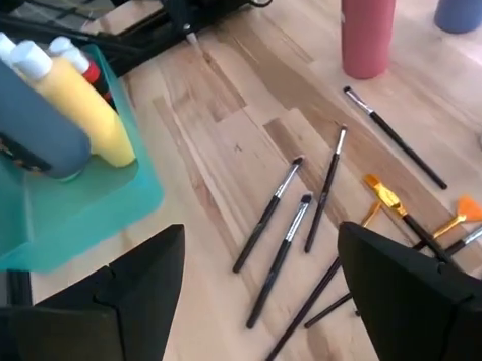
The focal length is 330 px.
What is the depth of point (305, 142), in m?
0.354
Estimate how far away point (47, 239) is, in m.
0.320
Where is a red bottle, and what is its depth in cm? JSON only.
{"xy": [368, 9], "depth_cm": 29.7}
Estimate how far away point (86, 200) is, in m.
0.402
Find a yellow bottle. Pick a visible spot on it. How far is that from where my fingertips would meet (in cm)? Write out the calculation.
Where the fingertips would meet: pixel (268, 233), depth ≈ 10.9 cm
Yellow bottle: pixel (57, 80), depth ≈ 30.1 cm
Ahead = object depth - fingertip depth = 30.1 - 10.9 = 19.2 cm
Right of the fingertips ≈ -17.6 cm
Down from the fingertips ≈ -10.8 cm
Straight-line distance = √(ahead² + right² + down²) = √(19.2² + (-17.6)² + (-10.8)²) = 28.2 cm
